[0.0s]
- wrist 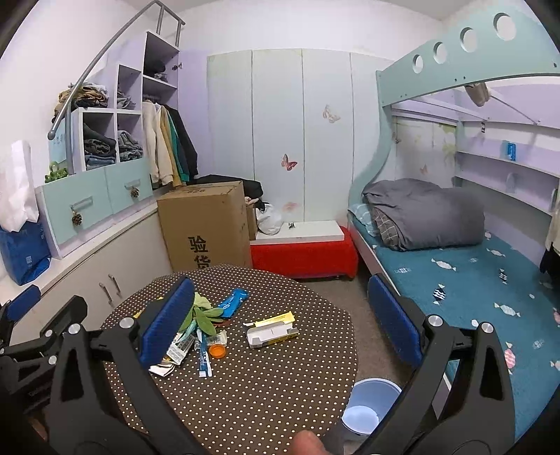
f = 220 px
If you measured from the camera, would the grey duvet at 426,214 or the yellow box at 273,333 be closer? The yellow box.
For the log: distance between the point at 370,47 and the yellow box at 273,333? 2.08 metres.
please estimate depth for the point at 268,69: 1.43 metres.
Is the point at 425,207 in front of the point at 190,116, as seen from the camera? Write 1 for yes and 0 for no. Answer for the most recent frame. 1
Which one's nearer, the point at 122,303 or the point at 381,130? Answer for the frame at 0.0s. The point at 122,303.
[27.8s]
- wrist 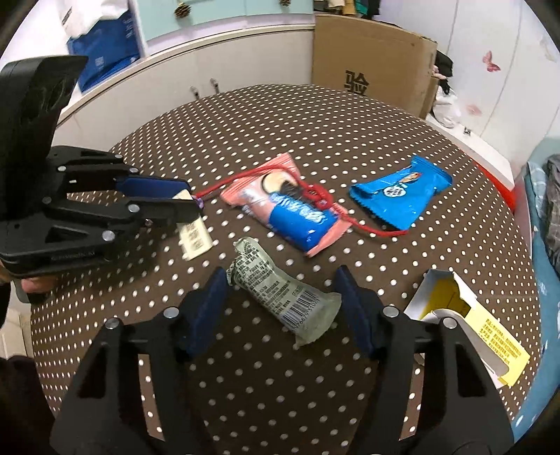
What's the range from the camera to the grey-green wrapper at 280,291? 0.11 metres.
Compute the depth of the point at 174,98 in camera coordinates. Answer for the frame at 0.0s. 1.41 metres.
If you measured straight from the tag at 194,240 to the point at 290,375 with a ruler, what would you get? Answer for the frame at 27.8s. 0.11 metres.
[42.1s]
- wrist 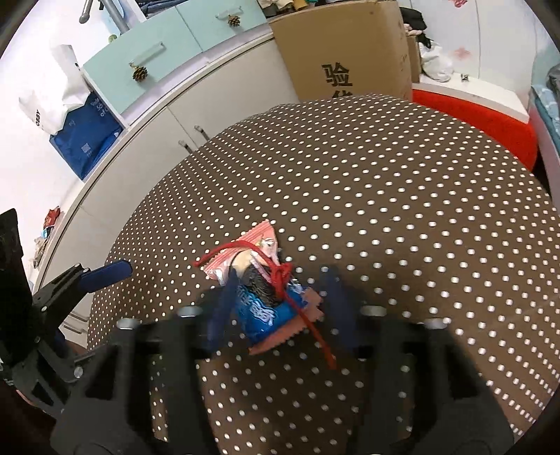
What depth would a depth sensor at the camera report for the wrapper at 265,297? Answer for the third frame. 0.12 metres.
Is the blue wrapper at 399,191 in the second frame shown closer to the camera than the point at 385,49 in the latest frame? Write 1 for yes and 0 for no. 1
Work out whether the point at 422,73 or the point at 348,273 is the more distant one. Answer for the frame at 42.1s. The point at 422,73.
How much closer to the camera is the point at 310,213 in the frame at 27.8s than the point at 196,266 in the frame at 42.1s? 0.05 metres.
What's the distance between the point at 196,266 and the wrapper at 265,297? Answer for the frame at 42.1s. 0.09 metres.
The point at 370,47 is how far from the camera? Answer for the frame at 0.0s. 1.31 metres.
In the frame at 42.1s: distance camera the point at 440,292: 0.10 metres.
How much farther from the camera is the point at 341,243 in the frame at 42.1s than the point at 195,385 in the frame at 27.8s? 0.06 metres.
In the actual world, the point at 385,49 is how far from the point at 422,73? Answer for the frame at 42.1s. 0.57 metres.
